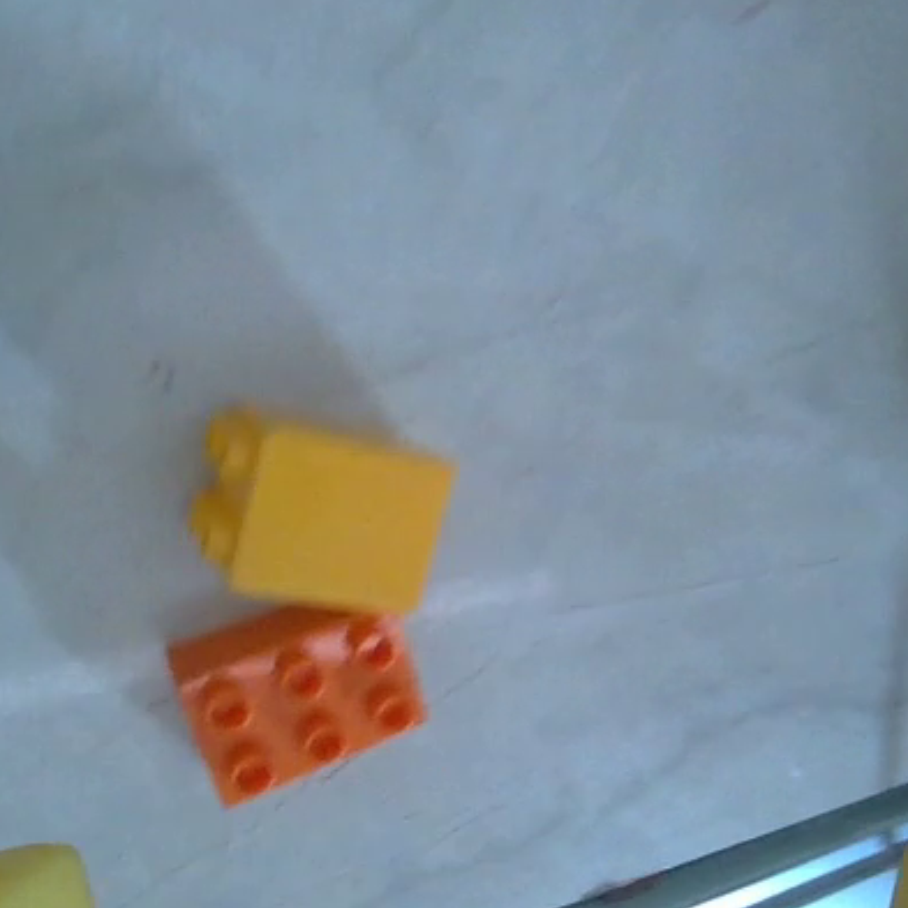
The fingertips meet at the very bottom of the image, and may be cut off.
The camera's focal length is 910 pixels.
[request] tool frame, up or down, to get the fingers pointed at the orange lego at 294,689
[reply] Down
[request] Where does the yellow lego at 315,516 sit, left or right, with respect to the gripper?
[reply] Left
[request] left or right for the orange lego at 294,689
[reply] Left
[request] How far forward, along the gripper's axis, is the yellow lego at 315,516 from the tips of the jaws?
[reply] 8.6 cm
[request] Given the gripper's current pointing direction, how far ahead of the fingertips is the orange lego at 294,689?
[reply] 9.0 cm
